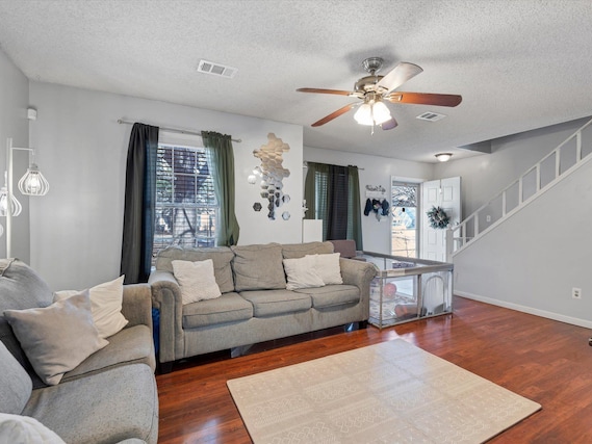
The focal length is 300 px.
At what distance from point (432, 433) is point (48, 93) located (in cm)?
443

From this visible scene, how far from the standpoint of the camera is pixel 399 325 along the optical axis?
3.55 meters

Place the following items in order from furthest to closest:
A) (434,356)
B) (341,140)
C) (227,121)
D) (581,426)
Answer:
(341,140) → (227,121) → (434,356) → (581,426)

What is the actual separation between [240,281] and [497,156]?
17.5ft

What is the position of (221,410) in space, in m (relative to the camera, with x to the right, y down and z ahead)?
(-0.49, 1.25, 2.03)

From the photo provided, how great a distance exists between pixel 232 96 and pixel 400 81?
6.33ft

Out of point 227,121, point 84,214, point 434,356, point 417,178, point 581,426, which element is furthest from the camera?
point 417,178

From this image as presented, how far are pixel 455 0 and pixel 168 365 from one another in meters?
3.32

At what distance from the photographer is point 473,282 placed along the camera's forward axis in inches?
189

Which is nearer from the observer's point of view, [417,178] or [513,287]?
[513,287]

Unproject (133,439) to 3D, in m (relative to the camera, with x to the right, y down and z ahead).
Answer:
(-0.60, 0.80, 1.14)

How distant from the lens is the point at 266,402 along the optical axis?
6.78 ft

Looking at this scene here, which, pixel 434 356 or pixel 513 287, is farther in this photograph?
pixel 513 287

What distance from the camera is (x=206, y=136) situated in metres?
3.77

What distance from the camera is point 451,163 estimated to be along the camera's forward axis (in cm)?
659

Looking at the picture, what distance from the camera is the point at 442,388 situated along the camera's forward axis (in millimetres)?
2209

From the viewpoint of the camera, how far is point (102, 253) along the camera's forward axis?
3.42 metres

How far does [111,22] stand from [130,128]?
152 centimetres

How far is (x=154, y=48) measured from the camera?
245cm

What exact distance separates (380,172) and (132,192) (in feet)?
15.3

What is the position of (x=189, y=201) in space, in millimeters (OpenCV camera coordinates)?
(-1326, -263, 3857)

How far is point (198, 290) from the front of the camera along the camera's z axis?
2813 mm

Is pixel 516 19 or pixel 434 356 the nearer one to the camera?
pixel 516 19
